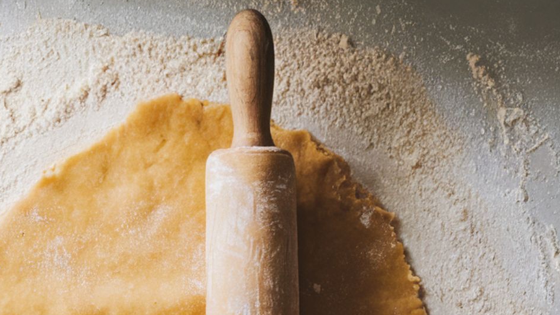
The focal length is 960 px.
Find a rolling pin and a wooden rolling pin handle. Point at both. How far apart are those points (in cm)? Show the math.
Rolling pin: pixel (255, 303), depth ≈ 56.2 cm
Wooden rolling pin handle: pixel (250, 78), depth ≈ 57.4 cm
Gap in the image plane ≈ 13.4 cm
Depth gap = 57.4 - 56.2 = 1.2 cm
Distance = sqrt(gap in the image plane^2 + depth gap^2) = sqrt(13.4^2 + 1.2^2) = 13.5 cm
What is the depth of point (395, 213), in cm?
65.4
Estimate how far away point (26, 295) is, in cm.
62.2
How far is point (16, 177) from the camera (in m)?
0.648
